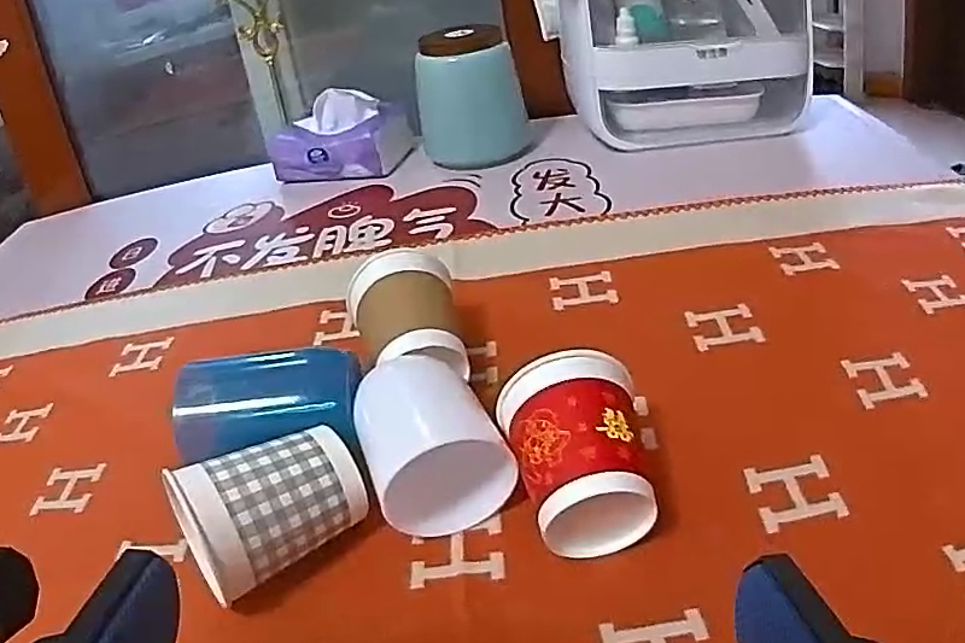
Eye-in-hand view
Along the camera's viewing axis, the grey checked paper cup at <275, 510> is 13.0 inches out.
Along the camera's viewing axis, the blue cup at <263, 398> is 15.6 inches out.
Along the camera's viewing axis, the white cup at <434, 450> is 13.3 inches out.
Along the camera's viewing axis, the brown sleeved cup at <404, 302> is 17.4 inches out.
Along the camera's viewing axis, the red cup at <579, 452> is 12.7 inches out.
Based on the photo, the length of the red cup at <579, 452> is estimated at 3.9 inches.
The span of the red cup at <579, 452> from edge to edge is 2.3 inches.
